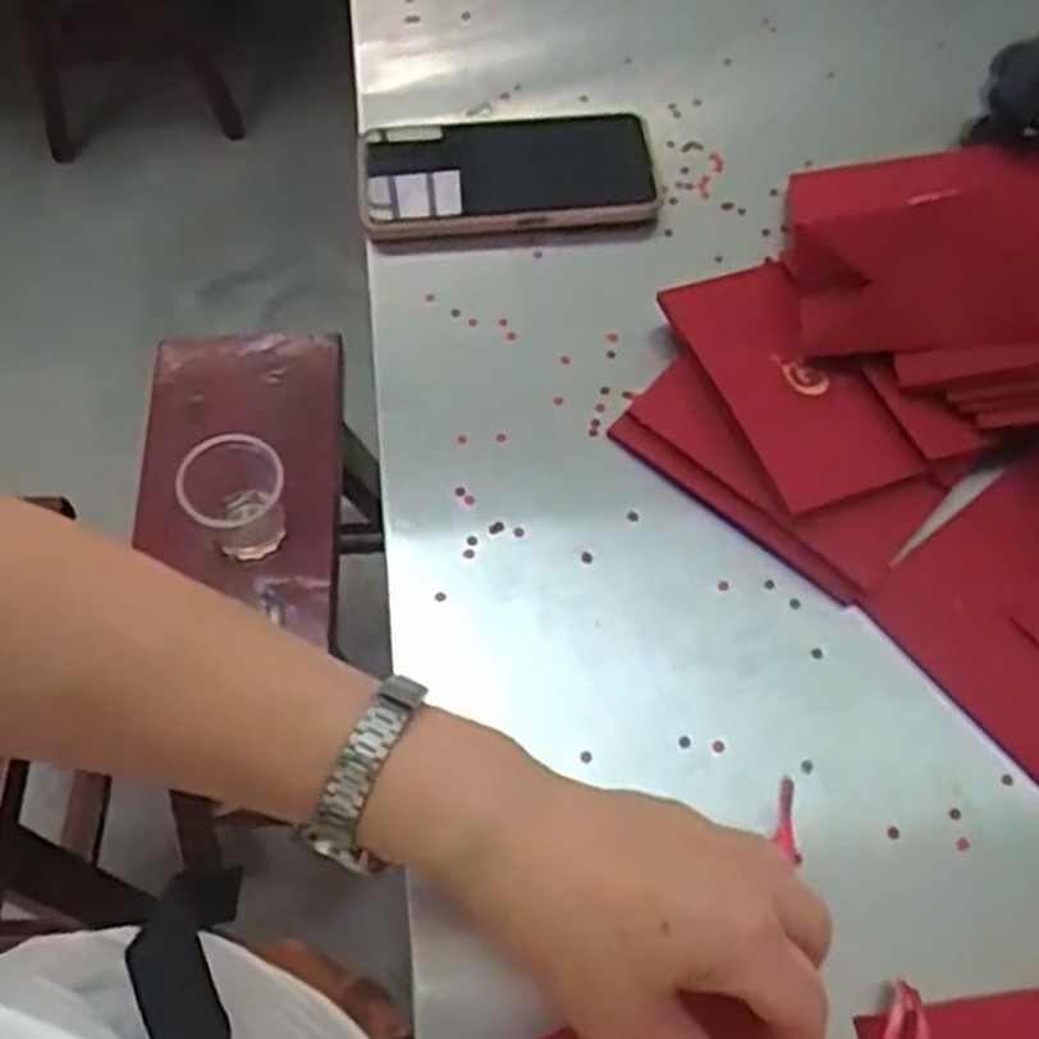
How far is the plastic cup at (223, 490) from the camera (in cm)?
74.1
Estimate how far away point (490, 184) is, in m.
0.57
